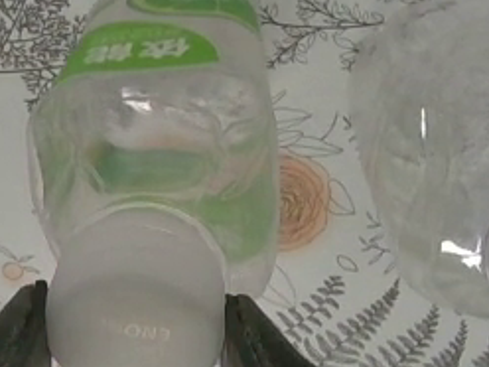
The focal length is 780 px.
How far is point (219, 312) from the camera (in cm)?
13.9
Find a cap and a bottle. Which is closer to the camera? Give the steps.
Cap: at (135, 308), depth ≈ 13.5 cm
Bottle: at (152, 131), depth ≈ 16.9 cm
Depths: 13.5 < 16.9
Answer: cap
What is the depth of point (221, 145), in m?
0.174
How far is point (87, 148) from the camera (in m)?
0.169
